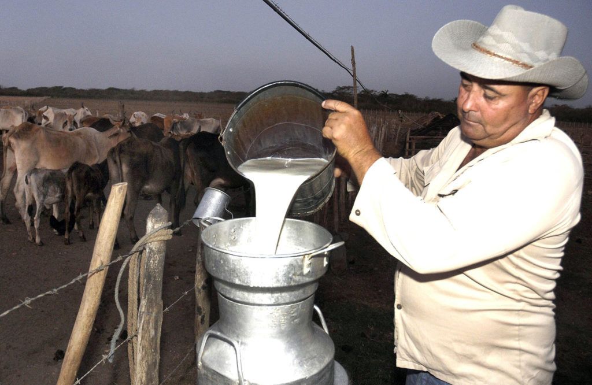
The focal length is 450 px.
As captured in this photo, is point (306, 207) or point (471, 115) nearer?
point (471, 115)

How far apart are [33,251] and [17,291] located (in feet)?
5.17

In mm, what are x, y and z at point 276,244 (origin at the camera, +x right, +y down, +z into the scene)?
(-86, 223, 1921)

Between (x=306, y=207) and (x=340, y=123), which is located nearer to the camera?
(x=340, y=123)

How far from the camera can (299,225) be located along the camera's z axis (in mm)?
1963

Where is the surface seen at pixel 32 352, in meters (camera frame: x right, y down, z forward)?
(-2.46, 1.50, 4.16)

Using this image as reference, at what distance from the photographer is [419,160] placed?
8.14ft

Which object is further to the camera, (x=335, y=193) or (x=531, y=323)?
(x=335, y=193)

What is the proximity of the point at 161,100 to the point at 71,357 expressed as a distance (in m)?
64.5

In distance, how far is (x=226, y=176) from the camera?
374 inches

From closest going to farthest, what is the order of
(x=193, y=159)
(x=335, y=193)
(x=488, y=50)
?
1. (x=488, y=50)
2. (x=335, y=193)
3. (x=193, y=159)

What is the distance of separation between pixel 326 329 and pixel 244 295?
0.48 meters

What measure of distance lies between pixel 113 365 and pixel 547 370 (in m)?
3.56

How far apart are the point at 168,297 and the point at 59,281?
1609mm

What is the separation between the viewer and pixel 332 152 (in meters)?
2.02

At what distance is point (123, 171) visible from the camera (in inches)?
306

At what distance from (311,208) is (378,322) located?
305 cm

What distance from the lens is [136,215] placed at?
30.2ft

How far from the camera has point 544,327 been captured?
1737 millimetres

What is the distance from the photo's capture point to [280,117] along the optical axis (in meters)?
2.25

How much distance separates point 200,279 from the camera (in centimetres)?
325

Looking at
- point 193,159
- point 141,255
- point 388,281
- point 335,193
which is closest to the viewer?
point 141,255

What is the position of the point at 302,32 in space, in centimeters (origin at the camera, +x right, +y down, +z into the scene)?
(3, -92, 256)
